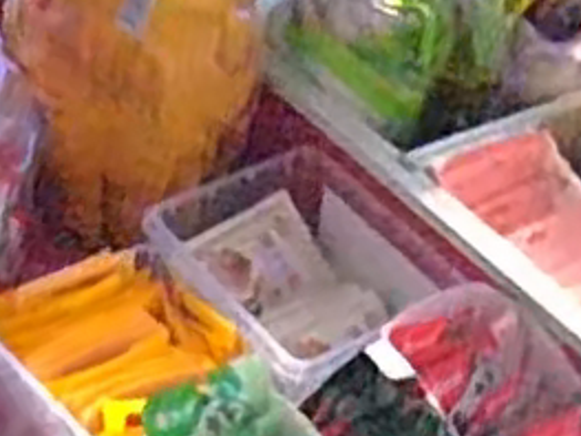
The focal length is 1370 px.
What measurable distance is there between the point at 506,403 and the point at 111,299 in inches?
10.88

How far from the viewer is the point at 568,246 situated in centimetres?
102.1

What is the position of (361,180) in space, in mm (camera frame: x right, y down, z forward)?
(54, -29, 1052)

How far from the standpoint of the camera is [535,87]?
110.9cm

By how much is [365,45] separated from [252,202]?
0.149m

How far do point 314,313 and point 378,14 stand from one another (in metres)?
0.233

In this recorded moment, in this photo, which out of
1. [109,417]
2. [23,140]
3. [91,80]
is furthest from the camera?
[91,80]

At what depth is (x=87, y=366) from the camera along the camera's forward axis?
90.0 centimetres

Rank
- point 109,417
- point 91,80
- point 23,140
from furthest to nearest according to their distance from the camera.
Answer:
point 91,80
point 23,140
point 109,417

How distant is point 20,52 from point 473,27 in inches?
14.79

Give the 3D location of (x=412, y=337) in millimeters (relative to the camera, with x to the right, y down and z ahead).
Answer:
(80, 78, 901)

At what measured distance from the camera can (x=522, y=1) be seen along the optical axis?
116.1cm

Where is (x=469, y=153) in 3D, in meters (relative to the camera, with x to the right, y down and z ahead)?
(0.138, -0.049, 1.059)

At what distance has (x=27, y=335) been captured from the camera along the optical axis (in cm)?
91.0

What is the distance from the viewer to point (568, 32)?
1137 mm

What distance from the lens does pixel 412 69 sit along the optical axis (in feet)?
3.551

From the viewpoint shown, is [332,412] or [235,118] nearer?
[332,412]

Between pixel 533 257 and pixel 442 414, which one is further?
pixel 533 257

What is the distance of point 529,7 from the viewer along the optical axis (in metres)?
1.158

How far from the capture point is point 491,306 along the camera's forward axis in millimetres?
917

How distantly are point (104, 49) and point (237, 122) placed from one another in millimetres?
117

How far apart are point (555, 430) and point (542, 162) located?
0.291 metres

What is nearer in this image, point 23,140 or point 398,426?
point 398,426
